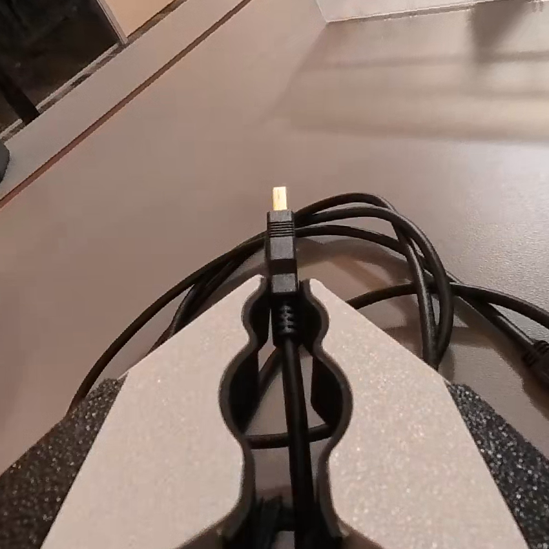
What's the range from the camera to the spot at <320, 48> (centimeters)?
44.2 cm
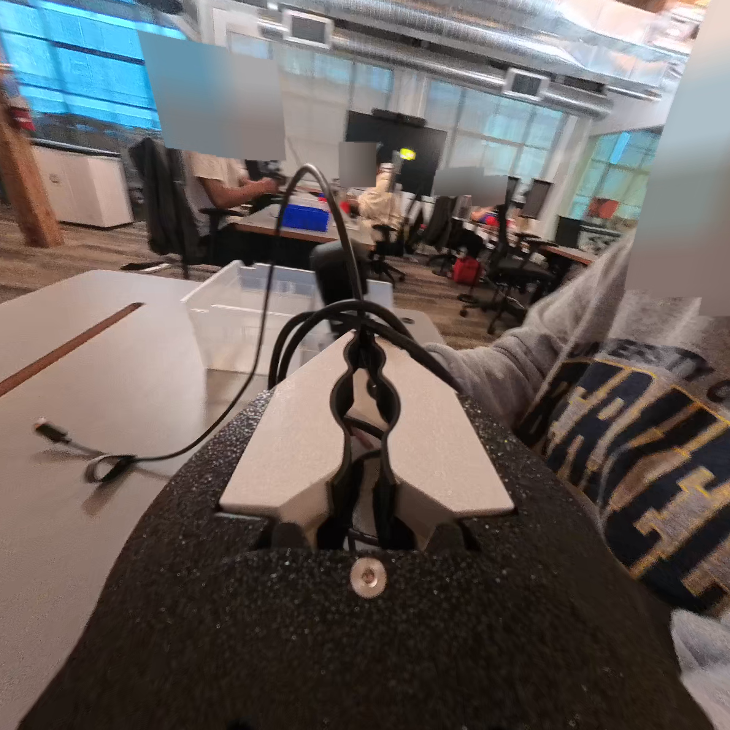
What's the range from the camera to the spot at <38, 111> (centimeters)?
358.0 cm
